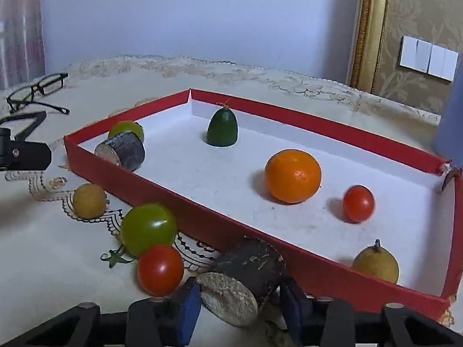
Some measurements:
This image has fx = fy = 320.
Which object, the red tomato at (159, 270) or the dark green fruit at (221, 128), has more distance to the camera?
The dark green fruit.
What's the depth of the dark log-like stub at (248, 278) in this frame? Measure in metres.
0.146 m.
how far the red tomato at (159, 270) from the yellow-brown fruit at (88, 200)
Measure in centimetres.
9.1 cm.
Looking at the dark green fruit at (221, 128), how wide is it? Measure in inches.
1.2 in.
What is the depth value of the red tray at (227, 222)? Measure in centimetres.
17.4 cm.
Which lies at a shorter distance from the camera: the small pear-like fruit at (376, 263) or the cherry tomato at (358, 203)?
The small pear-like fruit.
